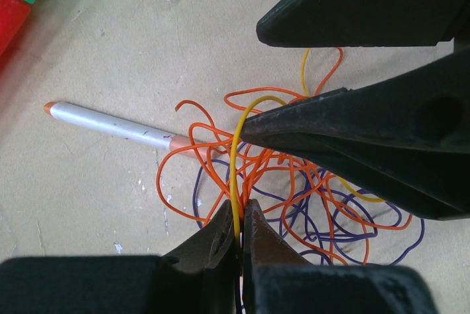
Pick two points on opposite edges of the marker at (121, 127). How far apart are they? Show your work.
True size ≈ 10.1 cm
Edge pixels: (44, 105), (183, 146)
Apparent size = √((183 − 44)² + (146 − 105)²) = 145 px
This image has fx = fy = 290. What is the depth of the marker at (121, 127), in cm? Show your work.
Distance from the camera = focal length × true size ÷ apparent size = 290 × 10.1 ÷ 145 = 20.2 cm
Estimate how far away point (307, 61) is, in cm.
19.8
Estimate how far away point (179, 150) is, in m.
0.20
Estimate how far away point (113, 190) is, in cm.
21.1
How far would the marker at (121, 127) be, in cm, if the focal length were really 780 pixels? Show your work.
Distance from the camera = focal length × true size ÷ apparent size = 780 × 10.1 ÷ 145 = 54.3 cm
